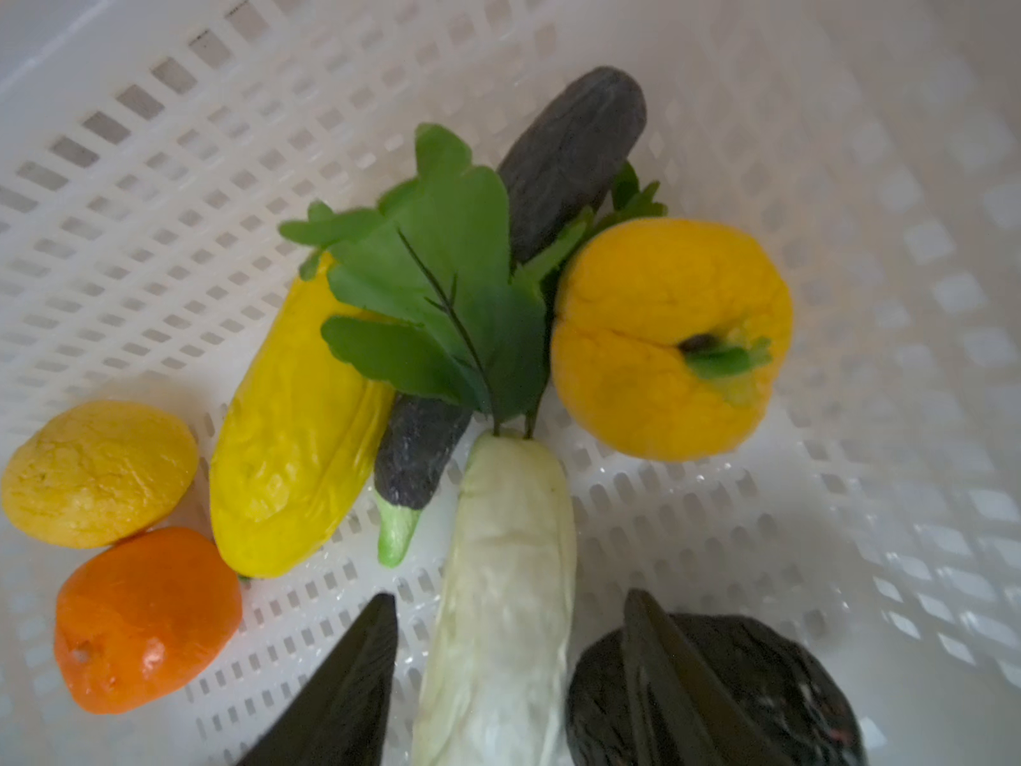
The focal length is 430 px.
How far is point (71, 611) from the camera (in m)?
0.144
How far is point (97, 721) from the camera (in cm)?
17.2
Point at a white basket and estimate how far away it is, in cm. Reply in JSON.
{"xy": [105, 150], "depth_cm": 9.5}
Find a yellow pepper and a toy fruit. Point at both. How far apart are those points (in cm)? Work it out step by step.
Yellow pepper: pixel (305, 421), depth ≈ 12.8 cm
Toy fruit: pixel (670, 341), depth ≈ 9.8 cm
Gap in the image plane ≈ 10.0 cm
Depth gap = 12.8 − 9.8 = 3.0 cm
Total distance = √(gap in the image plane² + depth gap²) = √(10.0² + 3.0²) = 10.4 cm
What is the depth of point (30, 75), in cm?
8.2
